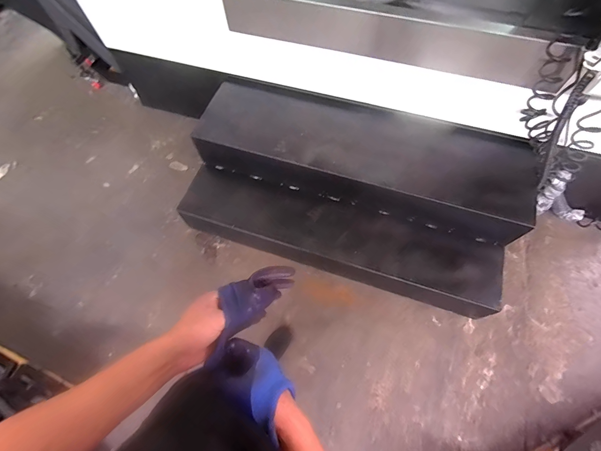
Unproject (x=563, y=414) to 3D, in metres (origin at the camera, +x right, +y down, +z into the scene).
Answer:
(1.085, 0.779, 1.255)

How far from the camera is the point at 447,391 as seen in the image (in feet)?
4.254

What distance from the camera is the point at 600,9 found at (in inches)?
35.23

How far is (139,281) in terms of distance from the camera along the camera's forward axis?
5.300 ft

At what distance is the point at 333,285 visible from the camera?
147.7 cm

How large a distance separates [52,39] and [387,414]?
9.982ft

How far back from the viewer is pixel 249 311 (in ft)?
1.525

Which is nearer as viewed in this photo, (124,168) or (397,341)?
(397,341)

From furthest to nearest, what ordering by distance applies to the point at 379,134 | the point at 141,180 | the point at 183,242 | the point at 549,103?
the point at 141,180
the point at 183,242
the point at 379,134
the point at 549,103

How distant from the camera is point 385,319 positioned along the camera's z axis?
1382 millimetres

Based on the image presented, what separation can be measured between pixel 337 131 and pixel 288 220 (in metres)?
0.481

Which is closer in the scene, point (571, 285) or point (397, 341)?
point (397, 341)

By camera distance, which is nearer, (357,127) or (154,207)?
(357,127)

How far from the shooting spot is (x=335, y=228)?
4.810ft

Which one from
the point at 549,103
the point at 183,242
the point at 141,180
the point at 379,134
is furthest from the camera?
the point at 141,180

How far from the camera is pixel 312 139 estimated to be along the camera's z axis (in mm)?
1374

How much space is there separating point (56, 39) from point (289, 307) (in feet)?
7.756

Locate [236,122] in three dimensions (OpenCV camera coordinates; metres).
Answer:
(-0.303, -0.494, 1.452)

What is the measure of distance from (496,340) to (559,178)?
0.759m

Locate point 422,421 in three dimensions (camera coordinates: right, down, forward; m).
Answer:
(0.502, 0.806, 1.249)

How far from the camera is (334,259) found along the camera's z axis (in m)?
1.443

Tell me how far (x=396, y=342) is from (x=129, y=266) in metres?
1.412

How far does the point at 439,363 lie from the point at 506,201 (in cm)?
76.5
